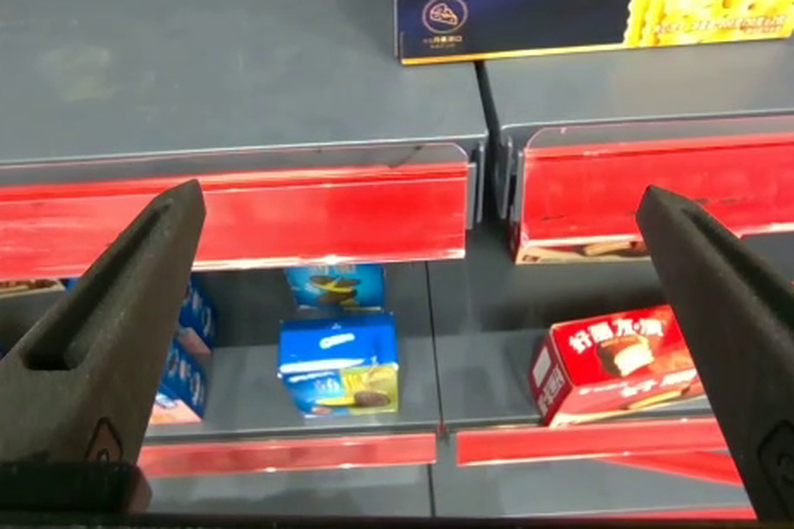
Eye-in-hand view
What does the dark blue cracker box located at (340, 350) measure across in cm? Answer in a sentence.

Width-wise, the dark blue cracker box located at (340, 350) comes in at 9.4 centimeters.

